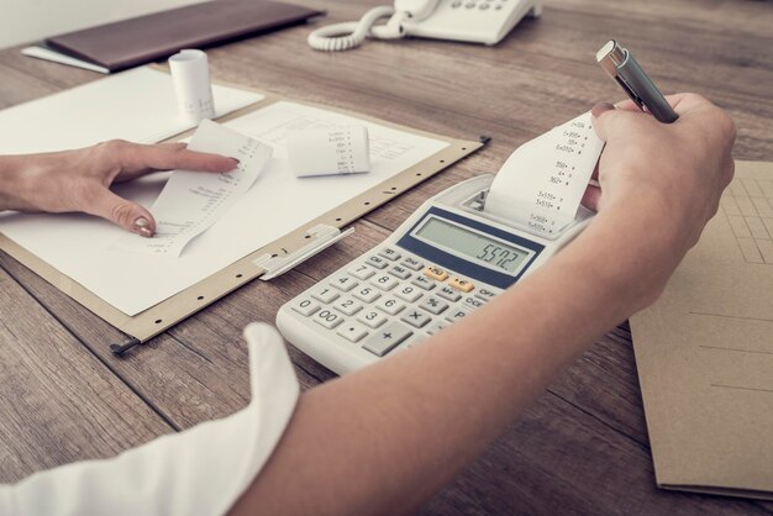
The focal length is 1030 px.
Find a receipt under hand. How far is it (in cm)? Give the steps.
Position in the image: (200, 191)
Edge pixels: (143, 252), (250, 138)
Size in the image = sqrt((250 - 143)^2 + (252 - 138)^2) = 156 px
Real size: about 11.3 cm
Distance = focal length * real size / size in the image = 1030 * 11.3 / 156 = 74.6 cm
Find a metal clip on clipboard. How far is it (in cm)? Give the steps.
Position in the image: (303, 252)
Edge pixels: (259, 277), (352, 227)
Size in the image = sqrt((352 - 259)^2 + (277 - 227)^2) = 106 px
Real size: about 6.8 cm
Distance = focal length * real size / size in the image = 1030 * 6.8 / 106 = 66.1 cm
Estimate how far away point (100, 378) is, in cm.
59.0
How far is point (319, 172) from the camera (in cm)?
77.6
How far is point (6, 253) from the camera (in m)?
0.71
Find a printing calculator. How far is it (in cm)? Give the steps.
Position in the image: (417, 280)
Edge pixels: (292, 342), (580, 206)
Size in the image = sqrt((580 - 292)^2 + (342 - 206)^2) = 318 px
Real size: about 18.7 cm
Distance = focal length * real size / size in the image = 1030 * 18.7 / 318 = 60.6 cm
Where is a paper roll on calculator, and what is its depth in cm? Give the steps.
Position in the image: (546, 178)
Edge pixels: (508, 221), (592, 126)
Size in the image = sqrt((592 - 508)^2 + (221 - 126)^2) = 127 px
Real size: about 7.7 cm
Distance = focal length * real size / size in the image = 1030 * 7.7 / 127 = 62.4 cm
